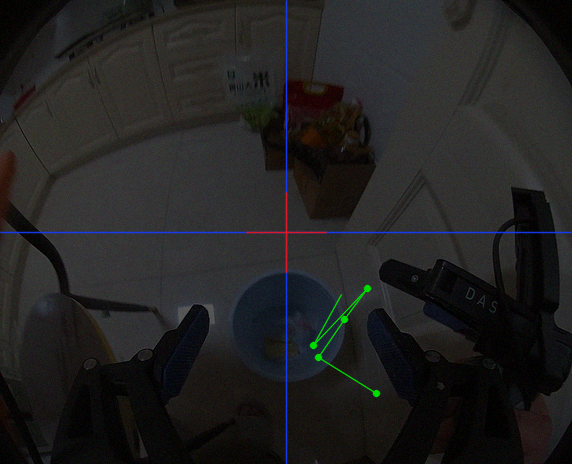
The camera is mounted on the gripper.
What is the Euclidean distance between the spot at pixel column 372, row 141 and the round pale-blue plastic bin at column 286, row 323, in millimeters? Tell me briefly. Close to 680 mm.
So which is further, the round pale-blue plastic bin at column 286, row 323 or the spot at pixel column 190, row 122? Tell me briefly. Looks like the spot at pixel column 190, row 122.
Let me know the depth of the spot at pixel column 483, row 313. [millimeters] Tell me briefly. Somewhere near 117 mm.
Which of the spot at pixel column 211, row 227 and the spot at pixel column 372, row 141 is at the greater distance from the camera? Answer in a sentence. It would be the spot at pixel column 211, row 227.
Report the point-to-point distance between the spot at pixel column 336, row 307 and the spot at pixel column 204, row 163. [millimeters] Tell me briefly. 964 mm
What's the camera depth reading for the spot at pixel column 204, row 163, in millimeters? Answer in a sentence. I'd estimate 1085 mm.
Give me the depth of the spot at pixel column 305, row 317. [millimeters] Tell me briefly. Estimated at 696 mm.
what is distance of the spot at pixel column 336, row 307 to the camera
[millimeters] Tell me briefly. Depth: 565 mm.
